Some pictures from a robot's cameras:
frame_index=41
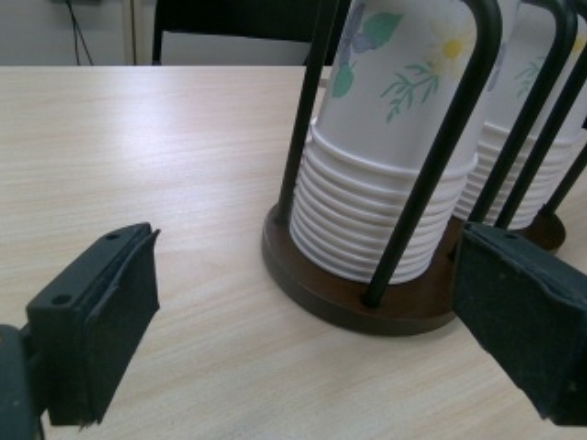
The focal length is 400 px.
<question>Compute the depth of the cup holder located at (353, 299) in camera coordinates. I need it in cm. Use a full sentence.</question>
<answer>Seen from the camera, the cup holder located at (353, 299) lies at a depth of 16.9 cm.</answer>
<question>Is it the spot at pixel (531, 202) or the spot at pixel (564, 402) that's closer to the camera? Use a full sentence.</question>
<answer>In the depth comparison of the spot at pixel (531, 202) and the spot at pixel (564, 402), the closer one is the spot at pixel (564, 402).</answer>
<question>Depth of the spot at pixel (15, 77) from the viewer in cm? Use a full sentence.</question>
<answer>Seen from the camera, the spot at pixel (15, 77) lies at a depth of 35.6 cm.</answer>
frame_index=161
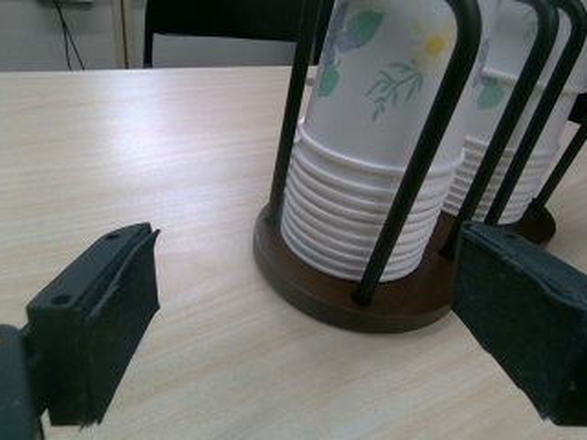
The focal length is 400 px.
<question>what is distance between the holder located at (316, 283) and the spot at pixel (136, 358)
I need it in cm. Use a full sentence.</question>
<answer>As the crow flies, the holder located at (316, 283) to the spot at pixel (136, 358) is 7.8 cm.</answer>
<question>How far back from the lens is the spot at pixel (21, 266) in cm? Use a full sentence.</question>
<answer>Looking through the camera, the spot at pixel (21, 266) is about 17.0 cm away.</answer>
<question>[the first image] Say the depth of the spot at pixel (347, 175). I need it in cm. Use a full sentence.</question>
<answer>The distance from the camera to the spot at pixel (347, 175) is 15.8 cm.</answer>
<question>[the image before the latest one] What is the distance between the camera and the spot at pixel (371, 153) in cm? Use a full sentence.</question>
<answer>In camera coordinates, the spot at pixel (371, 153) has a depth of 15.1 cm.</answer>
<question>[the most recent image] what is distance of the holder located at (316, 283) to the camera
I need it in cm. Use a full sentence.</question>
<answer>Along the camera's viewing axis, the holder located at (316, 283) is 17.5 cm out.</answer>
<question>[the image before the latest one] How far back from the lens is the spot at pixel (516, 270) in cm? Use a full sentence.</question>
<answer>The depth at the spot at pixel (516, 270) is 7.7 cm.</answer>
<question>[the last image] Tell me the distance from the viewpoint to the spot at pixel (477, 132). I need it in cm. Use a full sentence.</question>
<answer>The distance from the camera to the spot at pixel (477, 132) is 21.9 cm.</answer>
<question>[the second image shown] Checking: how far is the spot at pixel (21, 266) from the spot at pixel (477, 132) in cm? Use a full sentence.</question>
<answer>The straight-line distance between the spot at pixel (21, 266) and the spot at pixel (477, 132) is 23.6 cm.</answer>
